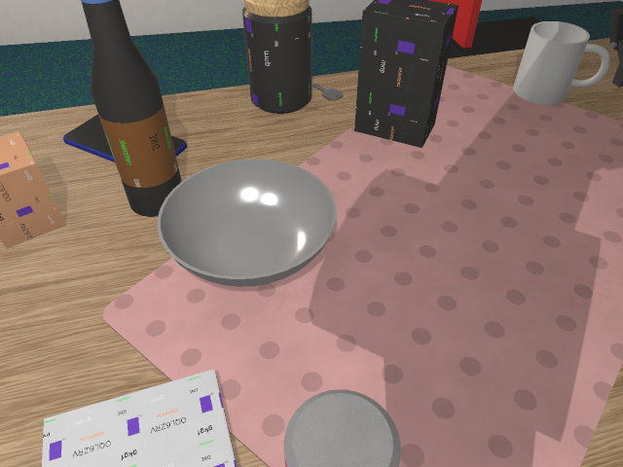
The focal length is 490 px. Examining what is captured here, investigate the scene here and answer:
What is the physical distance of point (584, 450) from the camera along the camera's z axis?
1.146 ft

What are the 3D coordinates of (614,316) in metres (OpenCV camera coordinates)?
(0.265, 0.073, 0.431)

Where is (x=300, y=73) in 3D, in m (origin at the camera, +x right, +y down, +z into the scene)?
(-0.015, -0.208, 0.640)

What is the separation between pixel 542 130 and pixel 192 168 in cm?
44.8

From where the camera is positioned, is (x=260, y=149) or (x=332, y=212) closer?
(x=332, y=212)

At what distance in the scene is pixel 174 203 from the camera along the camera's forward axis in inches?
18.87

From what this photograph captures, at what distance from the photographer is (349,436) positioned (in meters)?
0.222

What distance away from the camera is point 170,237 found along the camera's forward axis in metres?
0.455

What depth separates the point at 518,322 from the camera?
1.402 ft

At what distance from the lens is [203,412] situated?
1.150 feet

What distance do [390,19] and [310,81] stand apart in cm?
16.6

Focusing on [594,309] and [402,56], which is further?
[402,56]

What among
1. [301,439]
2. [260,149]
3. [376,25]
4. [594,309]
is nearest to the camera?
[301,439]

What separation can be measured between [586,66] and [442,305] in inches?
22.15

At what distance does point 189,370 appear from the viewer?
39.5 centimetres

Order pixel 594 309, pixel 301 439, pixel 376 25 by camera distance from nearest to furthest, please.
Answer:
pixel 301 439 → pixel 594 309 → pixel 376 25

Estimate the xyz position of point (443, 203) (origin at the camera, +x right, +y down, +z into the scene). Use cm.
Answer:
(14.4, -3.2, 53.9)

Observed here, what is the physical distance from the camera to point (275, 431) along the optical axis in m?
0.360

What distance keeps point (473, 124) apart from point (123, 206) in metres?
0.450

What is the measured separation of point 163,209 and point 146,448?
212 millimetres

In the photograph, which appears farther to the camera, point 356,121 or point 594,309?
point 356,121

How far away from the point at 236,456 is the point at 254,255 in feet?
0.618

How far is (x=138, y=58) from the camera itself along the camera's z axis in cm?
43.2
